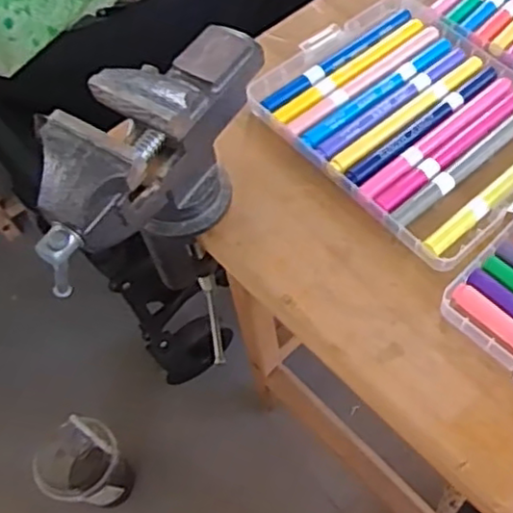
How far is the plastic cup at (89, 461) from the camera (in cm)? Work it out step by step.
Endpoints: (31, 469), (132, 469)
Real span: about 12.4 cm
Apparent span = 132 - 31 = 101 px
Focal length: about 660 px
Distance = focal length * real span / apparent span = 660 * 12.4 / 101 = 81.0 cm
